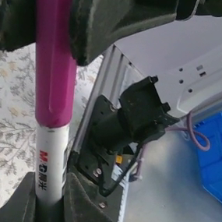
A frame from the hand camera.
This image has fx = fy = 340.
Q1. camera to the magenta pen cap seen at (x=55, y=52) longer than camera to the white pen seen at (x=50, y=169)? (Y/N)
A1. N.

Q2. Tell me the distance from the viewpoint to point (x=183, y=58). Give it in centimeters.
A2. 85.2

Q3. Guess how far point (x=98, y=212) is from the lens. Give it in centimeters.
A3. 9.4

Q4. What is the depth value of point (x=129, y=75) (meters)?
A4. 0.839

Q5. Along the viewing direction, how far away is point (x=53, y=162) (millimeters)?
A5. 101

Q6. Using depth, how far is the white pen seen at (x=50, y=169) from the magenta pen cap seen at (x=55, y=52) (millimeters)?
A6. 39

